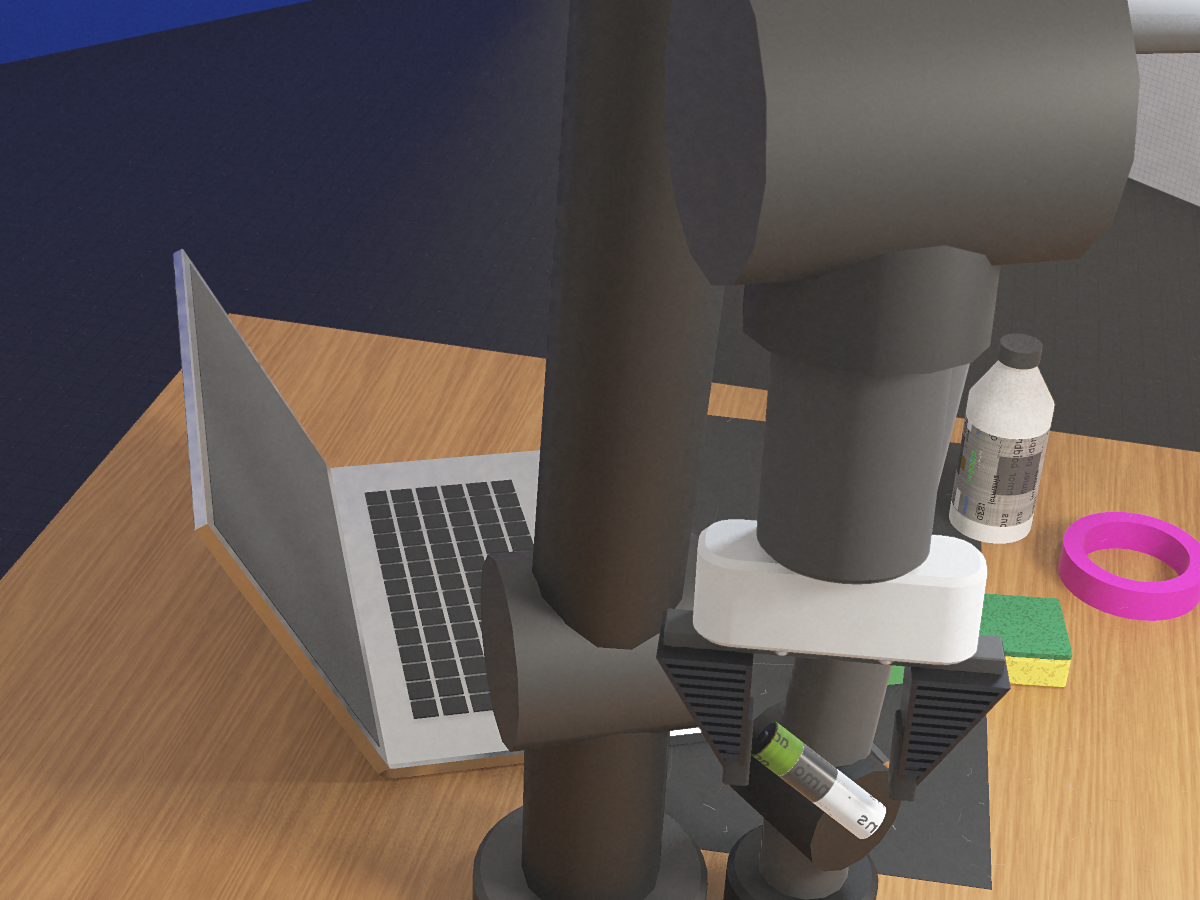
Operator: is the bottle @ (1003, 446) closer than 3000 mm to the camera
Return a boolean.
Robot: True
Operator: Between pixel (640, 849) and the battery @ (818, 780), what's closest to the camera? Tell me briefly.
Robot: Closer: the battery @ (818, 780)
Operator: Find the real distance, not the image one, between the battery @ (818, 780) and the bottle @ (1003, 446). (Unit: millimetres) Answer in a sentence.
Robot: It's about 754 mm.
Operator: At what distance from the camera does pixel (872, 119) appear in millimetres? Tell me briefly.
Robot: 502 mm from the camera.
